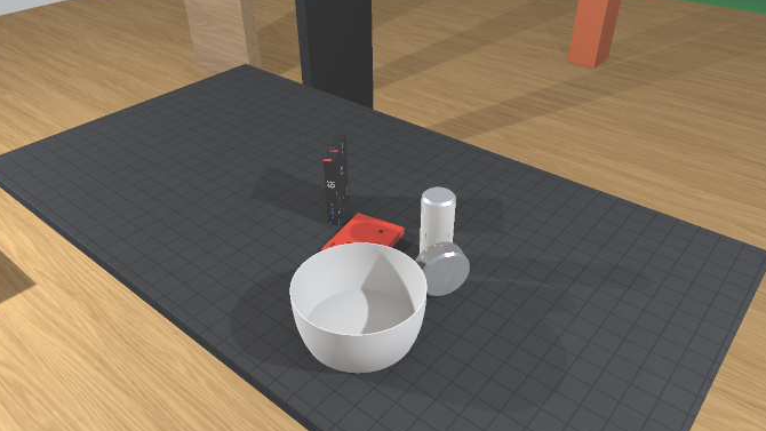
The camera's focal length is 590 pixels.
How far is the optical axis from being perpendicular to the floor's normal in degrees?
35
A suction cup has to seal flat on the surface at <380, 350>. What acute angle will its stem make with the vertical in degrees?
85
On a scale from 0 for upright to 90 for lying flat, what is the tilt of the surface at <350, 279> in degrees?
14
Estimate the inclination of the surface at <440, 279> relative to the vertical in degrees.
0
